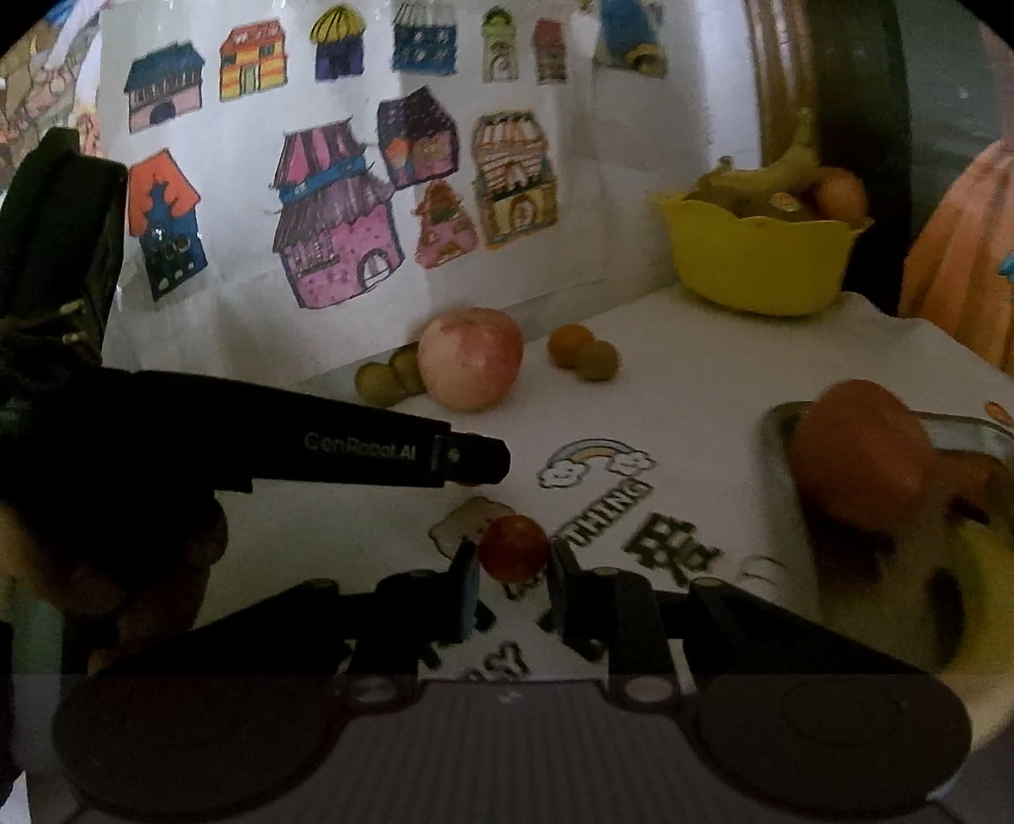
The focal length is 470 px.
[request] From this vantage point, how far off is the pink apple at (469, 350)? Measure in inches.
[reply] 10 in
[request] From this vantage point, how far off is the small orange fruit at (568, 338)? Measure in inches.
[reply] 13 in
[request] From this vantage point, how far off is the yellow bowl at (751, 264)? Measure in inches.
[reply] 13 in
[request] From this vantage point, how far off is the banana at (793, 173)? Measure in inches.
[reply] 12 in
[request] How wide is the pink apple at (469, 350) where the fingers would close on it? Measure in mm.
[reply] 62 mm
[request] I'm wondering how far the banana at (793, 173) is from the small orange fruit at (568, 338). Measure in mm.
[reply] 251 mm
